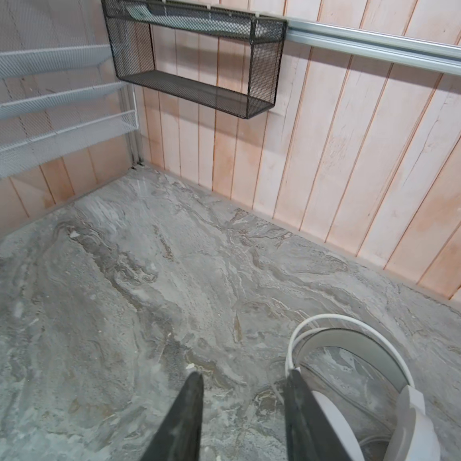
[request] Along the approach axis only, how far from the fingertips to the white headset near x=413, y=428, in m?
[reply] roughly 0.104 m
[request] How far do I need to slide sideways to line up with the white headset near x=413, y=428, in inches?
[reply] 7.3 in to the right
